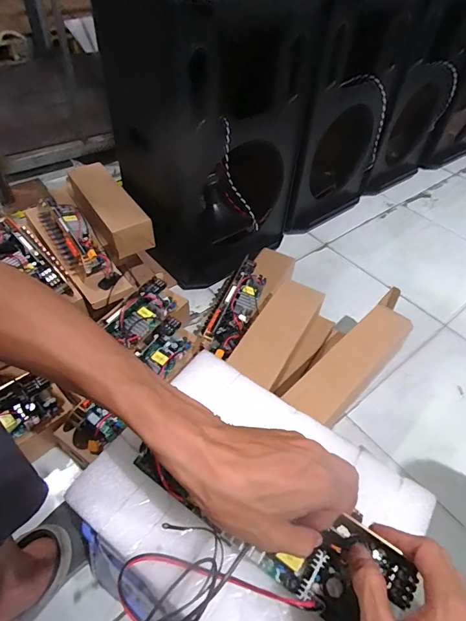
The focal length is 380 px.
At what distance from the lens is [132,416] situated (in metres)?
0.250

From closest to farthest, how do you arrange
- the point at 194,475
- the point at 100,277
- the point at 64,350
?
the point at 194,475 < the point at 64,350 < the point at 100,277

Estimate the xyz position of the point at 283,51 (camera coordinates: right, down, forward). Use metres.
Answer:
(0.098, -0.508, 0.747)

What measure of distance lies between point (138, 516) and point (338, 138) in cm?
111.3

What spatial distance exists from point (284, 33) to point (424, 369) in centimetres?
75.3

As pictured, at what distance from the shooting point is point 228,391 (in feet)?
1.421

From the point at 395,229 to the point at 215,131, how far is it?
0.713 metres

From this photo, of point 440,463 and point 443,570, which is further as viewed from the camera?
point 440,463

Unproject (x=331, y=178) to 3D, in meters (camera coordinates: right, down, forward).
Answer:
(0.318, -0.428, 1.238)

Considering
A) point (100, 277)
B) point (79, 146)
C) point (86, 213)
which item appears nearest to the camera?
point (100, 277)

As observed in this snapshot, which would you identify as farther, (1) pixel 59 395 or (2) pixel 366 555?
(1) pixel 59 395

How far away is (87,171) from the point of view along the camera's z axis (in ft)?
3.037

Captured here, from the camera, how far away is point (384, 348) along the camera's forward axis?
67.5 centimetres

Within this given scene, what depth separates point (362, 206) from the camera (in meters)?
1.261

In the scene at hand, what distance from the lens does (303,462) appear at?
0.250m

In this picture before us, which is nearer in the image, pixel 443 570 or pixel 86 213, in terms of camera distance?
pixel 443 570

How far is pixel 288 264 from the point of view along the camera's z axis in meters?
0.967

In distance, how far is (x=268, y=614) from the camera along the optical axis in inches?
11.97

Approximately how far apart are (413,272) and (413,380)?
363 millimetres

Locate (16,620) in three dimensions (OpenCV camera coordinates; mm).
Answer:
(-288, 413, 507)

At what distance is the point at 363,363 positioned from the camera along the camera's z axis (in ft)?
2.129

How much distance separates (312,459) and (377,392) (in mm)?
615

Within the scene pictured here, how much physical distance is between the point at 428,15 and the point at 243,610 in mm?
1268
